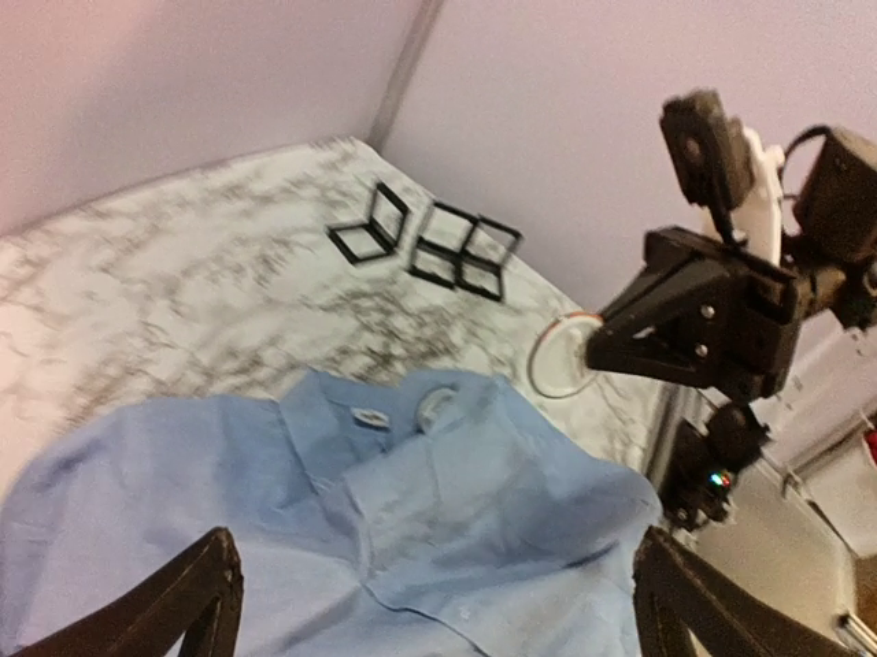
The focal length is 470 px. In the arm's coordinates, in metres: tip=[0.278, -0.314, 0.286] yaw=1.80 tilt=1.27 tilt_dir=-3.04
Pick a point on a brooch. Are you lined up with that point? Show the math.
Brooch: pixel (559, 359)
Going straight down, the gripper lands at: (291, 646)
Gap right in the image ≈ 0.066 m
Gap up in the image ≈ 0.101 m
Image right, in the arm's axes = (cos(yaw), sin(yaw)) = (cos(1.80), sin(1.80)) = (-0.227, 0.974)
Image up, in the arm's axes = (-sin(yaw), cos(yaw)) = (-0.974, -0.227)
Move = gap right × image right + gap up × image up = 0.066 × (-0.227, 0.974) + 0.101 × (-0.974, -0.227) = (-0.113, 0.041) m
Target = tip + move = (0.278, -0.314) + (-0.113, 0.041) = (0.165, -0.273) m
Length of the move = √((-0.113)² + 0.041²) = 0.120 m
Lined up (within 0.02 m)? 0.120 ≥ 0.02, so no
